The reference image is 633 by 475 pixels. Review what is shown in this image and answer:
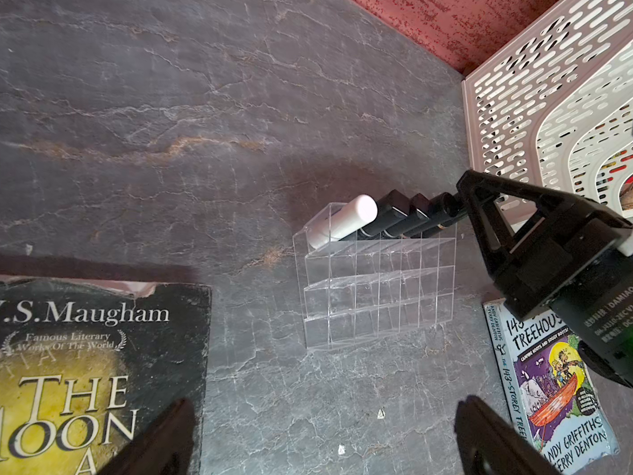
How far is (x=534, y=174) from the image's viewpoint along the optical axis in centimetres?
36.1

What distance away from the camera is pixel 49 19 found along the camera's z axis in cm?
22.7

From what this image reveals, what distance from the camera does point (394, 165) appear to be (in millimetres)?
367

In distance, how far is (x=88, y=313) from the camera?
17.8cm

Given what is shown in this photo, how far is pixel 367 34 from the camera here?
407 mm

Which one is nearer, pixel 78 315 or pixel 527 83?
pixel 78 315

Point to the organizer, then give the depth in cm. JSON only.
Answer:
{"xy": [379, 296], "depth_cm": 30.4}

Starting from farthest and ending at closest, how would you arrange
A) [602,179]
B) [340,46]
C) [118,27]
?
[602,179]
[340,46]
[118,27]

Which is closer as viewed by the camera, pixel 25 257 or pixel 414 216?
pixel 25 257

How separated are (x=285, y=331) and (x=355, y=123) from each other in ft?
0.766

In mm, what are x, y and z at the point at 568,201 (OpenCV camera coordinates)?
(142, -19, 165)

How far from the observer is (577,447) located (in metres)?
0.350

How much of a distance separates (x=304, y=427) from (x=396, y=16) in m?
0.525

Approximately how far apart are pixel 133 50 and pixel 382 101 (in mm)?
271

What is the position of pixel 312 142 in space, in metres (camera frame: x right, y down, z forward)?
(-0.003, -0.092, 0.314)

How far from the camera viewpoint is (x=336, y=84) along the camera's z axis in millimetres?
352

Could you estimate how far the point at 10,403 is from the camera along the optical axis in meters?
0.155

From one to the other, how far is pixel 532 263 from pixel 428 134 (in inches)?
11.52
